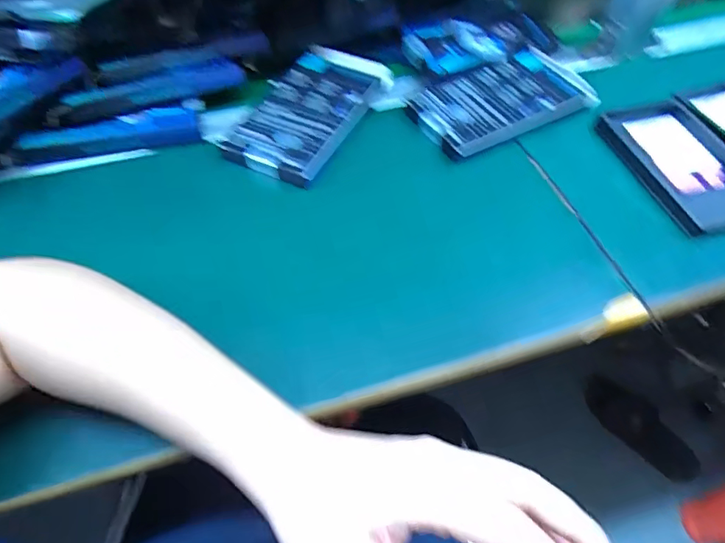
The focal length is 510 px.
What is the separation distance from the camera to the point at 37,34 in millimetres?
432

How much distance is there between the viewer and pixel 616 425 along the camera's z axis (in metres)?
1.004

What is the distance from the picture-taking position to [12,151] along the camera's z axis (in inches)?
18.63

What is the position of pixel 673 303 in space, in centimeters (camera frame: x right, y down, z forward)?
(23.9, 2.4, 38.8)

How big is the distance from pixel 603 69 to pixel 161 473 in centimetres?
61.6

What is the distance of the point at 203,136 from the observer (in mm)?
507

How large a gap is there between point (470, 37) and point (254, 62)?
0.243 m

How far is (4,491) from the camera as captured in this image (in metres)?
0.302

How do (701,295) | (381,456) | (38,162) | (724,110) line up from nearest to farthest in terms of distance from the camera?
(381,456) < (701,295) < (38,162) < (724,110)

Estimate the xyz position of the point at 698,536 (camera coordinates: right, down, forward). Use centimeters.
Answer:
(59.1, 46.5, 89.0)

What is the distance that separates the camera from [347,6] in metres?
0.608

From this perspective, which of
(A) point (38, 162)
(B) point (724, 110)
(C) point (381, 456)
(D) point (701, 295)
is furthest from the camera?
(B) point (724, 110)

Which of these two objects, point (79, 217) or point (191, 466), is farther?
point (79, 217)

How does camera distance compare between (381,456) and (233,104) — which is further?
(233,104)

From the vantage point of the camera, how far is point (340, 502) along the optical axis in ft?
0.744

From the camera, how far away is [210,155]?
19.44 inches

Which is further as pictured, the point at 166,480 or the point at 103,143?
the point at 103,143

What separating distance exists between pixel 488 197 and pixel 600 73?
0.217m

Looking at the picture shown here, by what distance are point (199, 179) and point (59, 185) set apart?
0.444 ft

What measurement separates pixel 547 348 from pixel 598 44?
416 mm

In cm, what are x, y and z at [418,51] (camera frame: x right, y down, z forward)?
(6.2, -24.4, 56.0)

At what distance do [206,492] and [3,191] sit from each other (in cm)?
34.2

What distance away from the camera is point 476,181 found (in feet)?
1.678
